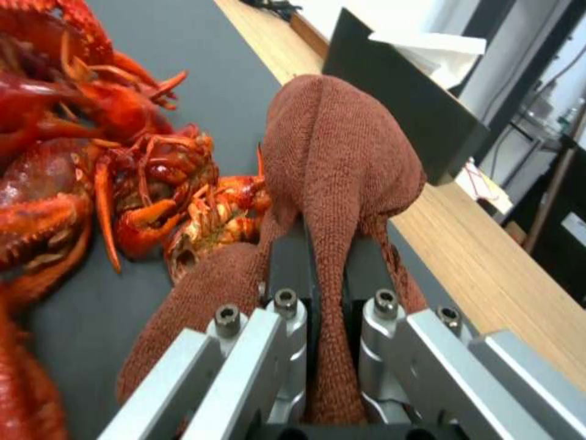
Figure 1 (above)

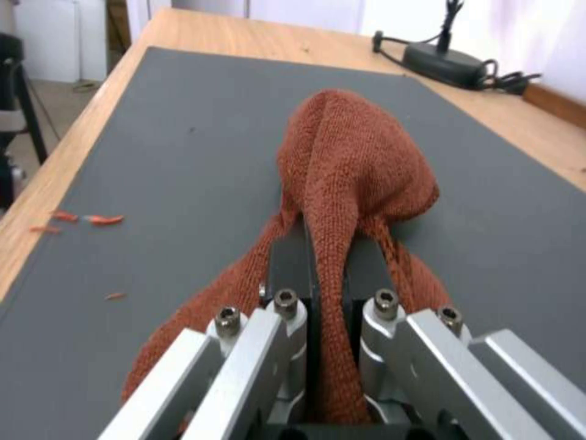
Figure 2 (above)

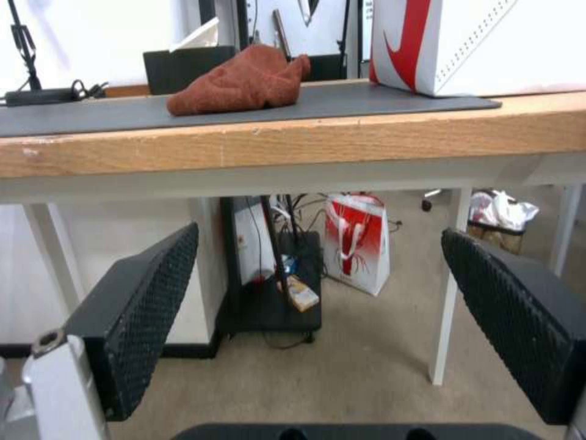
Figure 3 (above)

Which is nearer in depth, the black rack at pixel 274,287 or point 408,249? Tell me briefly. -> The black rack at pixel 274,287, it seems.
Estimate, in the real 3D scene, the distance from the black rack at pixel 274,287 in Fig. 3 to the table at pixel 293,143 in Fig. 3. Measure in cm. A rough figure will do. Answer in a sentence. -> That's roughly 115 centimetres.
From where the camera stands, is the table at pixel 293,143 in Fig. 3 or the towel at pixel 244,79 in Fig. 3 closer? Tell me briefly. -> Should be the table.
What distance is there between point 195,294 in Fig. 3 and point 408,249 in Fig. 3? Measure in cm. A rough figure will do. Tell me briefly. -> Around 116 centimetres.
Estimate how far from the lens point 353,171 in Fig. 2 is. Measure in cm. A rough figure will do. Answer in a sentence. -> Its depth is about 12 centimetres.
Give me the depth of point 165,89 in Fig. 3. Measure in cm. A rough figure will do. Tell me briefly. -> 78 centimetres, roughly.
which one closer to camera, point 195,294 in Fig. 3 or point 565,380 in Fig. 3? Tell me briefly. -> point 565,380 in Fig. 3
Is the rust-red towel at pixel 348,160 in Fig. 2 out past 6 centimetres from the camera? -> Yes
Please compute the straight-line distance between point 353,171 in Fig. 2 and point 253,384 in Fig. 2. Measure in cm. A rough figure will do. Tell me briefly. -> Just about 8 centimetres.
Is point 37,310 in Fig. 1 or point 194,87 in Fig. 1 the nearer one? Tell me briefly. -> Looks like point 37,310 in Fig. 1.
